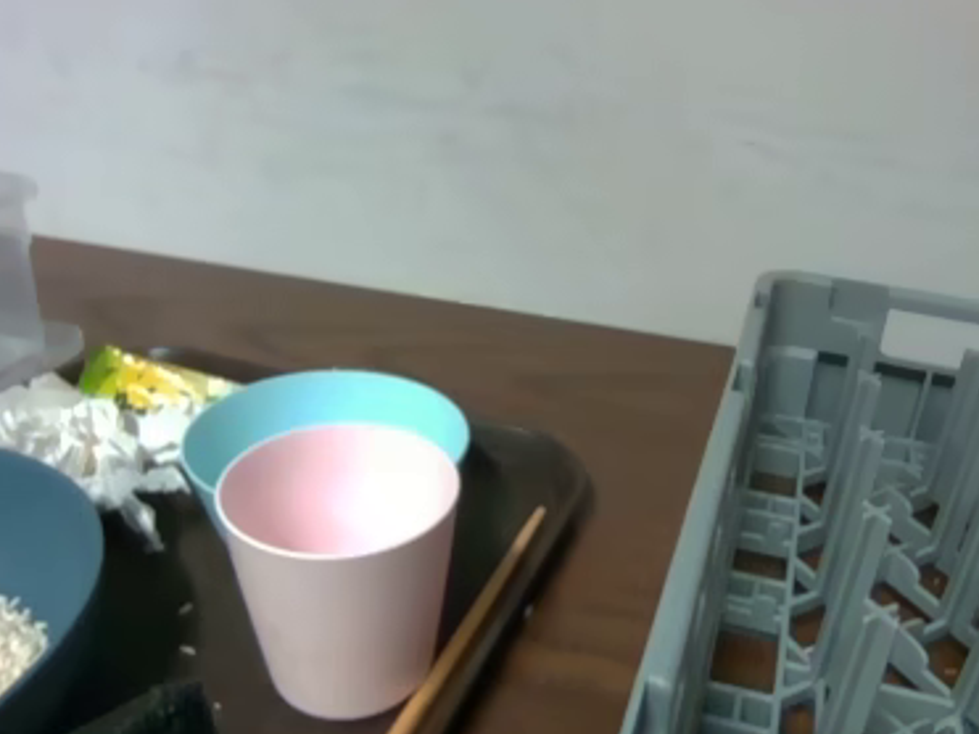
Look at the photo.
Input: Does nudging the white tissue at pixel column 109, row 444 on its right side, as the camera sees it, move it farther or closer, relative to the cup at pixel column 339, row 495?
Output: farther
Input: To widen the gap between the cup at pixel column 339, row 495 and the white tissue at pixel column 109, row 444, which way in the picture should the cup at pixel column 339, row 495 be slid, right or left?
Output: right
